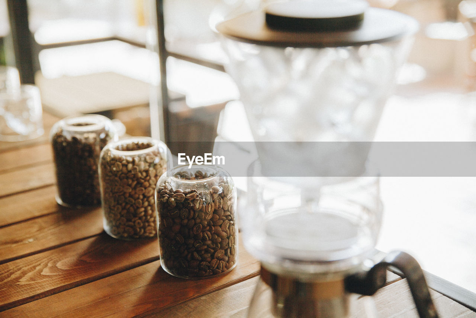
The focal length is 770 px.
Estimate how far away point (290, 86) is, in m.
0.531
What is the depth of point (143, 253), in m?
0.799
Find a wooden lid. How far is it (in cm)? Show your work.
Position in the image: (318, 38)
Edges: (219, 31), (416, 27)
Size in pixels = √((416 - 219)² + (31 - 27)²) = 197 px
Physical size ≈ 13.1 cm
Depth = focal length × physical size / size in pixels = 770 × 13.1 / 197 = 51.2 cm
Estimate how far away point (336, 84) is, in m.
0.530
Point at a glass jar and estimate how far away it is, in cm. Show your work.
Position in the image: (196, 221)
Edges: (195, 164), (199, 276)
Size in pixels = √((199 - 195)² + (276 - 164)²) = 112 px
Physical size ≈ 10.7 cm
Depth = focal length × physical size / size in pixels = 770 × 10.7 / 112 = 73.6 cm
